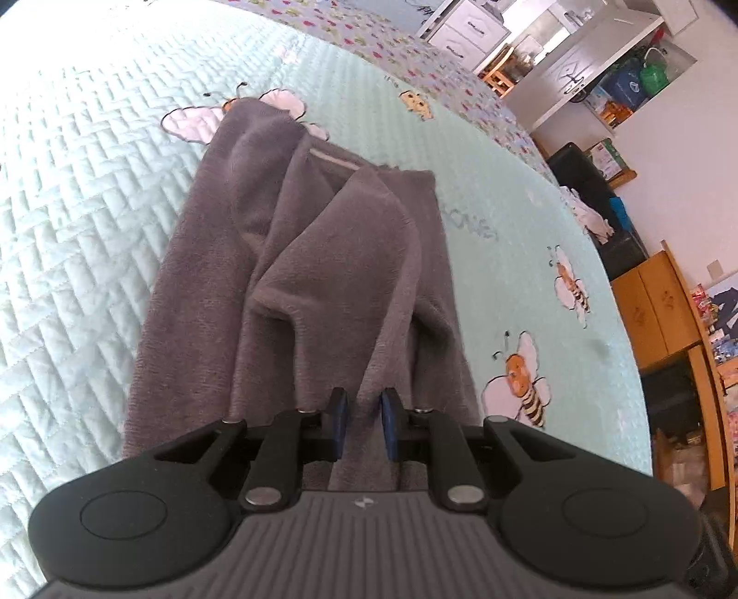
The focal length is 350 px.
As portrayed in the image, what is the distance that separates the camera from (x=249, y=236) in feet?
0.70

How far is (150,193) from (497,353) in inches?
13.23

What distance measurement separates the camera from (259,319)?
0.18m

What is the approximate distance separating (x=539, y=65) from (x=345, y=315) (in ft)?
10.39

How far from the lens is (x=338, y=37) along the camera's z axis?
56.5 cm

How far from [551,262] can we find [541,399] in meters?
0.29

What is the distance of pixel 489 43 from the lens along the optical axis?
1539 millimetres

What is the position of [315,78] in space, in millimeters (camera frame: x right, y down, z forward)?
(-65, -334, 404)

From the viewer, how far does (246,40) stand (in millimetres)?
367

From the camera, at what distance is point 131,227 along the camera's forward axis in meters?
0.18

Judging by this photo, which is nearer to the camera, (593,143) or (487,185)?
(487,185)

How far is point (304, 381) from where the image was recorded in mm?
169

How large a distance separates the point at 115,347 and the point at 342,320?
0.435ft

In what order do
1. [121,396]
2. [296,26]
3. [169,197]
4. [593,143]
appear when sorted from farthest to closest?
[593,143] > [296,26] > [169,197] > [121,396]

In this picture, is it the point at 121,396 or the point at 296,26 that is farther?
the point at 296,26

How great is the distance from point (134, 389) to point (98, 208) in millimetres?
130

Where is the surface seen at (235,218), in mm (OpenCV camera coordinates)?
(-85, -63, 214)

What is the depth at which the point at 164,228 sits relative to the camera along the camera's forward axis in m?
0.20

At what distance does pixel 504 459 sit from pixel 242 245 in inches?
7.50

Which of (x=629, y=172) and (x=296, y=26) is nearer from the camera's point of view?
(x=296, y=26)

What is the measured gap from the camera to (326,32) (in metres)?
0.55

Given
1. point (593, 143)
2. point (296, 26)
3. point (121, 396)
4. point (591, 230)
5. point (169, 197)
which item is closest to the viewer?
point (121, 396)

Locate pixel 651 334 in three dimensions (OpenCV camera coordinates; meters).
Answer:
(1.081, 0.082, 0.944)
